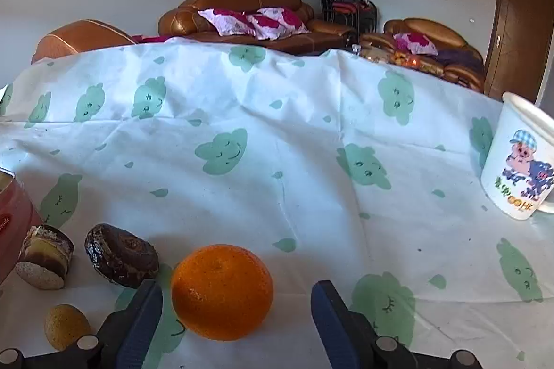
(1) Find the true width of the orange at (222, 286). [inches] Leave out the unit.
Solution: 1.7
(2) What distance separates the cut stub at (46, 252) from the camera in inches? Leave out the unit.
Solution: 5.5
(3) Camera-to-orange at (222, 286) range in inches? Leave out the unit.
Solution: 4.5
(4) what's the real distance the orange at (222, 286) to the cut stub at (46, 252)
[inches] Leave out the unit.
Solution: 4.1
